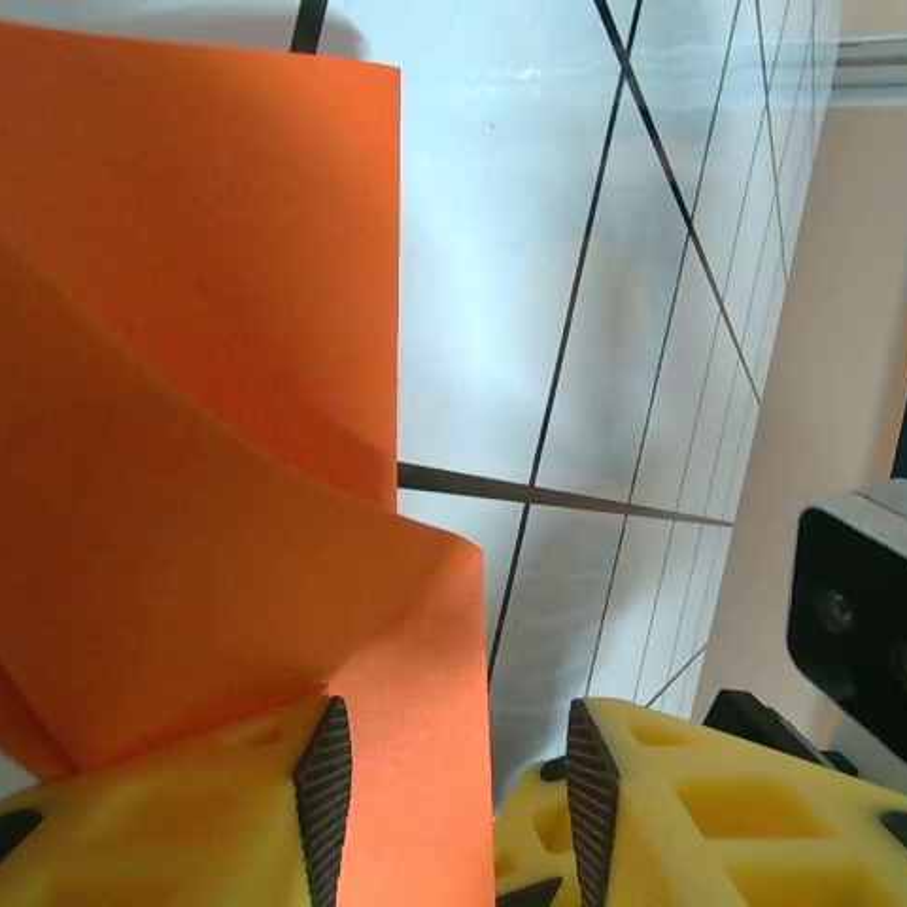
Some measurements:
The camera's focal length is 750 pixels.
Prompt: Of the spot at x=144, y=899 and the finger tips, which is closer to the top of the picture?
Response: The finger tips are closer to the top edge than the spot at x=144, y=899.

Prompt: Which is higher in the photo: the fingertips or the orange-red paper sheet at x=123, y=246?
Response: The orange-red paper sheet at x=123, y=246 is higher in the photo.

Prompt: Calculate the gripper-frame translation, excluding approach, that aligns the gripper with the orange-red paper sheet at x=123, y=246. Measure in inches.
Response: Move 1.1in to the left and 2.4in up to align with the orange-red paper sheet.

